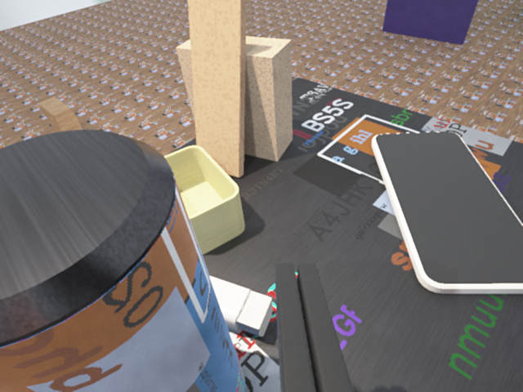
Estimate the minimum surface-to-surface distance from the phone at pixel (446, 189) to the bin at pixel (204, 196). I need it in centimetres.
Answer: 10
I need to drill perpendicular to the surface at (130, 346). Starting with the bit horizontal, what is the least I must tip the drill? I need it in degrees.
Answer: 0
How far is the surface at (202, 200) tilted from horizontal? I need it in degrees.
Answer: 0
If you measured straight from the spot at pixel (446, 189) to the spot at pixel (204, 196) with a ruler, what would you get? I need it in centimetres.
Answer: 18
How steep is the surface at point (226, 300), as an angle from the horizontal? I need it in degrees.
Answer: 0
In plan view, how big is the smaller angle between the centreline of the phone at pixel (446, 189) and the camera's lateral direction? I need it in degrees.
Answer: 88
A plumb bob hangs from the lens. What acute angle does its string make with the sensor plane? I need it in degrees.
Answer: 44
